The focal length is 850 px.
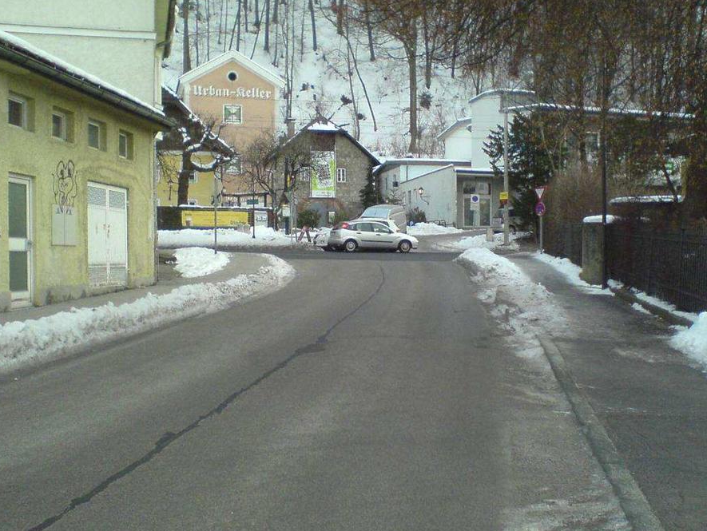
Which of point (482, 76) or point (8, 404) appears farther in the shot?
point (482, 76)

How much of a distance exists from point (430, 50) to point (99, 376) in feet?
23.0

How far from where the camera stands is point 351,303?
56.6 ft

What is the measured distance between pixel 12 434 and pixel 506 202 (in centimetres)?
3506

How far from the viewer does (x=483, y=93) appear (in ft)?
59.0

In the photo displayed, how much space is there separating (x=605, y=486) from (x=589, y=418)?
6.45 ft

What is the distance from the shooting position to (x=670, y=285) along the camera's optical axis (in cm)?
1491

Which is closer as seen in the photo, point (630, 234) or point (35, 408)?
point (35, 408)

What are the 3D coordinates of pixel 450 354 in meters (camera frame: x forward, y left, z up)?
(10.85, -1.24, -1.14)

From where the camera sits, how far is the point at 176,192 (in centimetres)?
5597

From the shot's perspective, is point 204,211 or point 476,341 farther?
point 204,211

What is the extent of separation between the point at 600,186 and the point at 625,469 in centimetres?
2389

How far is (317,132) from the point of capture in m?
65.9

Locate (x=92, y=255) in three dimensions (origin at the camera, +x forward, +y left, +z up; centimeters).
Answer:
(1745, 537, 21)

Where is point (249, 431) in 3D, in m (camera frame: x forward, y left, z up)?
(6.77, 0.83, -1.33)

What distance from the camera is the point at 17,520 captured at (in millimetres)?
4774

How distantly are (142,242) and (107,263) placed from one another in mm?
1815

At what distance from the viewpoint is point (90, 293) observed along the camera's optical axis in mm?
17319

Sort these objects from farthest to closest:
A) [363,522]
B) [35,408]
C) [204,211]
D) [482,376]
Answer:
[204,211] → [482,376] → [35,408] → [363,522]

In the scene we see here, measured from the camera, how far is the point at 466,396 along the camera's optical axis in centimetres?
821

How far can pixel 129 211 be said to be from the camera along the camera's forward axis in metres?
19.4

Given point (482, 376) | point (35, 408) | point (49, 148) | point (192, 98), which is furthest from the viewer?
point (192, 98)

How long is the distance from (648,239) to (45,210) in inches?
452
